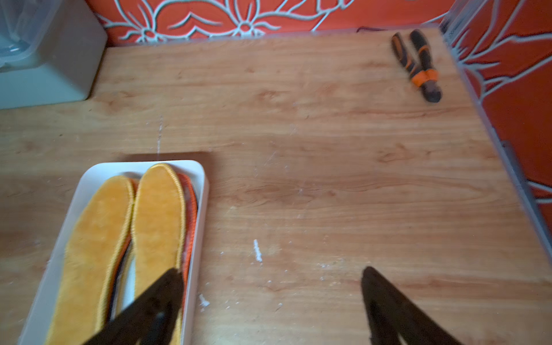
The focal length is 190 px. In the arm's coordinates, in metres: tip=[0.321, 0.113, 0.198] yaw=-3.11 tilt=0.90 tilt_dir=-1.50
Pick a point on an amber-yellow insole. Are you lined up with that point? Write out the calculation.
Amber-yellow insole: pixel (100, 231)
Spot straight below the gripper: (278, 270)
Offset right in the image ≈ -0.239 m
Offset up in the image ≈ 0.043 m
Image right, in the arm's axes = (cos(yaw), sin(yaw)) = (cos(-3.11), sin(-3.11)) = (-1.000, -0.032)
Image up, in the arm's axes = (-sin(yaw), cos(yaw)) = (0.032, -1.000)
Move = offset right * image right + offset up * image up = -0.239 * (-1.000, -0.032) + 0.043 * (0.032, -1.000) = (0.240, -0.035) m
New position = tip + move = (0.321, 0.113) + (0.240, -0.035) = (0.561, 0.078) m
Distance to move = sqrt(0.240^2 + (-0.035)^2) = 0.243 m
Lined up (within 0.02 m)? 0.243 >= 0.02, so no
